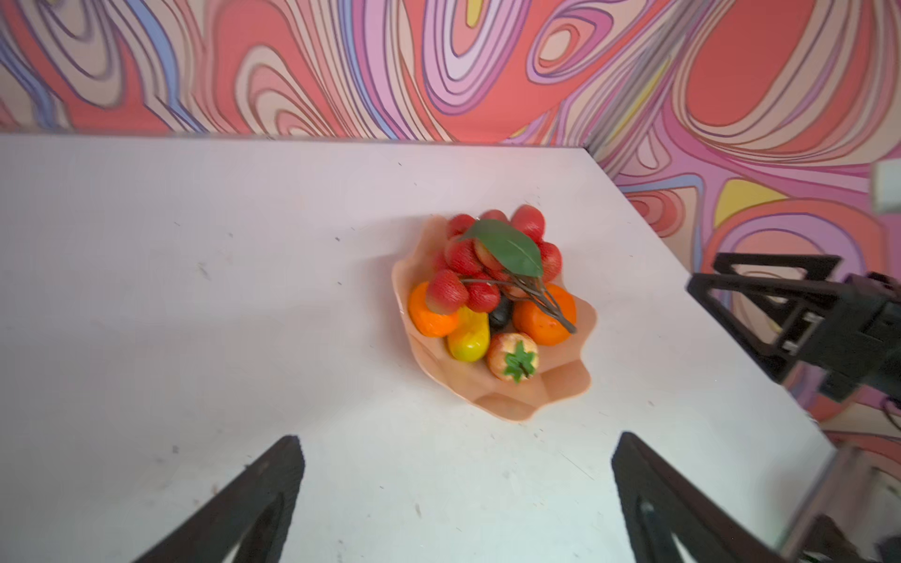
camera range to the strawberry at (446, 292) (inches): 12
